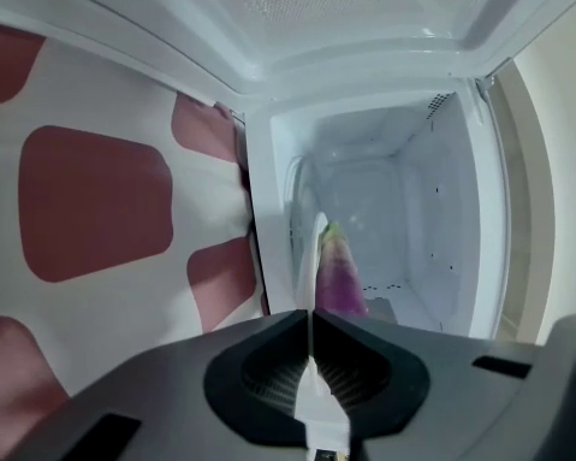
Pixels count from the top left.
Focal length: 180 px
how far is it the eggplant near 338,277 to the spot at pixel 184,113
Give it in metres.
roughly 0.174 metres
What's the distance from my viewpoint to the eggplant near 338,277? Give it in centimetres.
The camera is 13.5 centimetres from the eggplant near 338,277.
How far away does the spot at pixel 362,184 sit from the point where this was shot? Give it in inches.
About 14.6 inches.
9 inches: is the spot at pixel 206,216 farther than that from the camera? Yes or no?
No.
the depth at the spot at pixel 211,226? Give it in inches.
5.7 inches.
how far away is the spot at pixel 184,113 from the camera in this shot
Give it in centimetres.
The camera is 11.5 centimetres from the spot at pixel 184,113.
